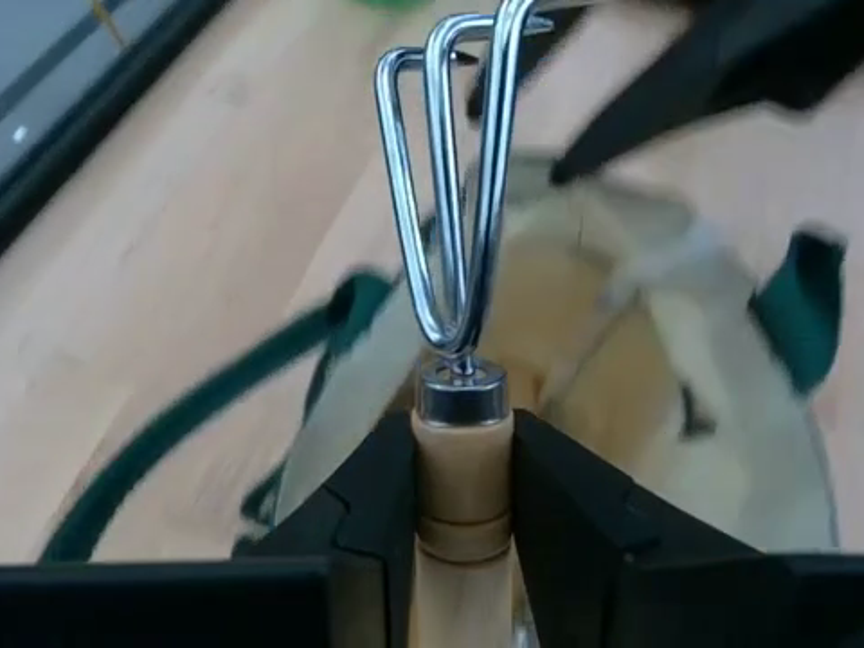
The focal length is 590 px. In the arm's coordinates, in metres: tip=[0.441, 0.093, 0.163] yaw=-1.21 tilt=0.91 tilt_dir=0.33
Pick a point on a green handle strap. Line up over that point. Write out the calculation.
Green handle strap: at (339, 321)
Spot straight below the gripper: (451, 431)
Error right in the picture ≈ -0.025 m
Error up in the picture ≈ 0.044 m
Picture right, in the arm's axes = (cos(yaw), sin(yaw)) = (cos(-1.21), sin(-1.21)) = (0.353, -0.936)
Picture up, in the arm's axes = (-sin(yaw), cos(yaw)) = (0.936, 0.353)
Move = error right × picture right + error up × picture up = -0.025 × (0.353, -0.936) + 0.044 × (0.936, 0.353) = (0.032, 0.039) m
New position = tip + move = (0.441, 0.093) + (0.032, 0.039) = (0.473, 0.132) m
Distance to move = √(0.032² + 0.039²) = 0.050 m
Lined up before moving (within 0.02 m)? 0.050 ≥ 0.02, so no
